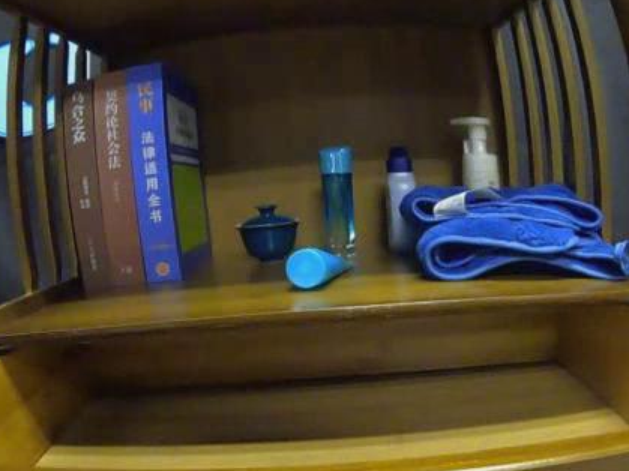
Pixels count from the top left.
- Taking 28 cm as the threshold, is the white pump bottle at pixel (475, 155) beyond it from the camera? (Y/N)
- Y
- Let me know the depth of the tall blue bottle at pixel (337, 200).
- ~56.9 cm
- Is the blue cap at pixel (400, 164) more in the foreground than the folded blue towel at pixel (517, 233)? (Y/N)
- N
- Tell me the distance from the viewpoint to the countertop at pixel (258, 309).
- ~32.2 cm
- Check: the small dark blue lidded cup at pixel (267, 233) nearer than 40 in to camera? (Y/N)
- Y
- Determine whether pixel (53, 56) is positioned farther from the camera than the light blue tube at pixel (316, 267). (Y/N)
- Y
